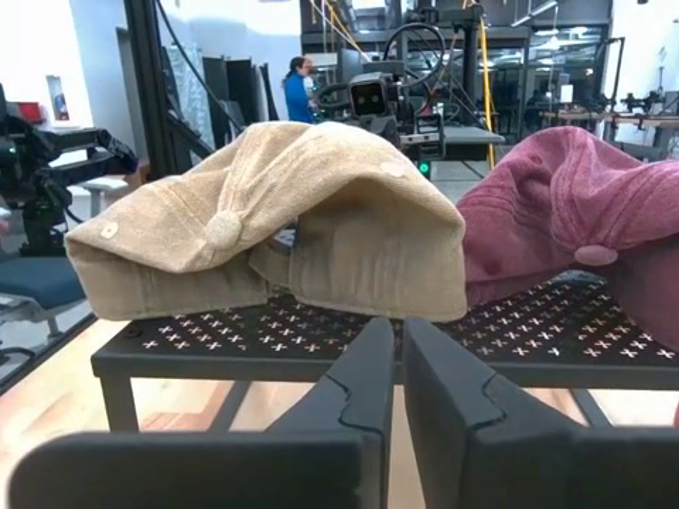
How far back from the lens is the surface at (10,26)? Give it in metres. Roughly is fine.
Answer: The depth is 3.18 m.
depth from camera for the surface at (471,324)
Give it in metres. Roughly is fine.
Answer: 0.24 m.
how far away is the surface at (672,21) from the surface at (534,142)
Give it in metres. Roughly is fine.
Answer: Roughly 4.81 m.
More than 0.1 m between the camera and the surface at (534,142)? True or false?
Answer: true
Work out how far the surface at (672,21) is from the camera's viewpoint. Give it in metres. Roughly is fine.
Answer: Maybe 3.73 m.
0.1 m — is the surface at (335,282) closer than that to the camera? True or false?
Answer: false
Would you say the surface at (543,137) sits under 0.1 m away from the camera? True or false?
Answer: false
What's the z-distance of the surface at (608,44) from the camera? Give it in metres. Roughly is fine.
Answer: That's 4.07 m.
